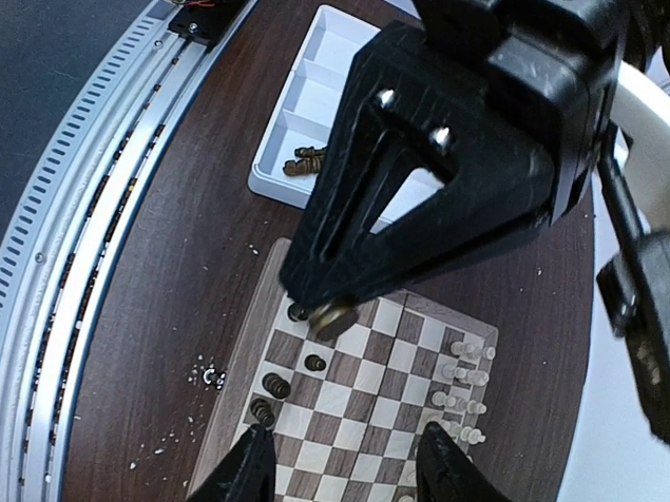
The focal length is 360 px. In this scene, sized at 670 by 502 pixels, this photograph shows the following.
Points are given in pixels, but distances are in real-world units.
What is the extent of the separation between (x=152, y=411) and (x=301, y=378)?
0.479ft

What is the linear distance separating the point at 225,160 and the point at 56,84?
0.765 feet

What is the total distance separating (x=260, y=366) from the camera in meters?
0.30

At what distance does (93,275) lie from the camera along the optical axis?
0.938 ft

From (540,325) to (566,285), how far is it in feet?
0.33

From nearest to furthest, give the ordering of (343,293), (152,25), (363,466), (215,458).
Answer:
(343,293) → (215,458) → (363,466) → (152,25)

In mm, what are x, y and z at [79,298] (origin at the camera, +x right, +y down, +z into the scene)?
(-239, 45, 276)

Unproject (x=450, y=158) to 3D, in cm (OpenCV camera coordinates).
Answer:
(2.8, -2.2, 8.1)

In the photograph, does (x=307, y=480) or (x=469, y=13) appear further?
(x=307, y=480)

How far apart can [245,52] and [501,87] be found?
0.41m

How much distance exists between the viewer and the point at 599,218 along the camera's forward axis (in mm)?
589

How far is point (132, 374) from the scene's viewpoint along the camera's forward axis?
28.1 cm

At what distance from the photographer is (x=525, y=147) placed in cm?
6.7

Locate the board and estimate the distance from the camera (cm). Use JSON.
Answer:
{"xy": [387, 400], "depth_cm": 33.6}

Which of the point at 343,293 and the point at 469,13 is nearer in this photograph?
the point at 469,13

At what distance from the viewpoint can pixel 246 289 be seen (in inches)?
13.23

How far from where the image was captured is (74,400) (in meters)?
0.26

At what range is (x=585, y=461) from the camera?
43.8 centimetres
